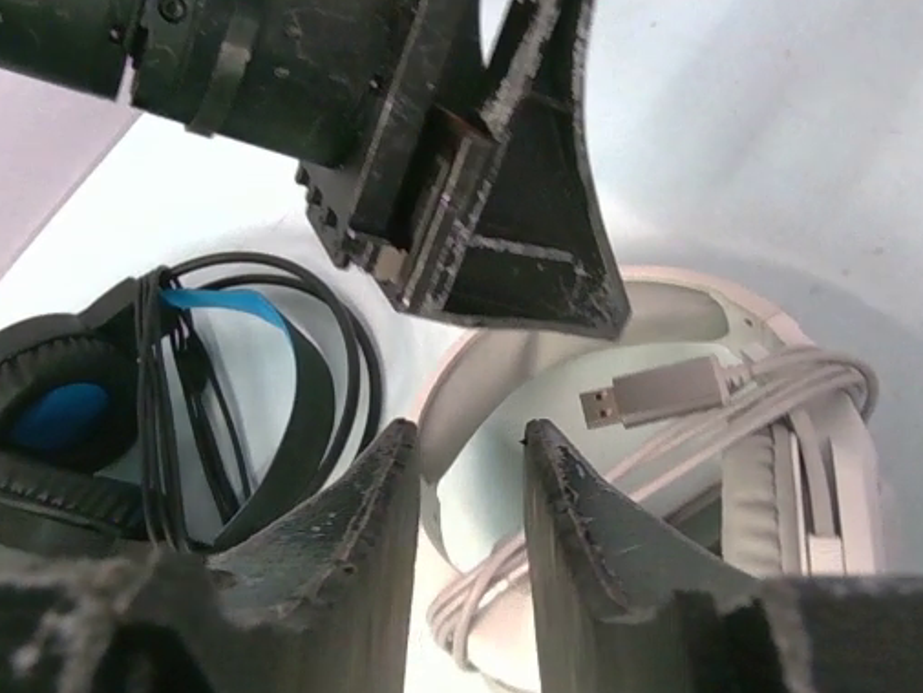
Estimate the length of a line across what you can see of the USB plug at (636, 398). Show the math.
True size ≈ 4.6 cm
Opposite edges: (584, 411), (723, 379)
Apparent size = √((723 - 584)² + (411 - 379)²) = 143 px
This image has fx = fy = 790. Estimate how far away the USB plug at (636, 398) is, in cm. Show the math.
Distance = focal length · true size / apparent size = 790 · 4.6 / 143 = 25.4 cm
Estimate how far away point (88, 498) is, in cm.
36.0
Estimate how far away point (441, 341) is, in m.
0.41
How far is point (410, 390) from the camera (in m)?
0.41
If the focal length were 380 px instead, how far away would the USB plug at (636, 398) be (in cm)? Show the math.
Distance = focal length · true size / apparent size = 380 · 4.6 / 143 = 12.2 cm
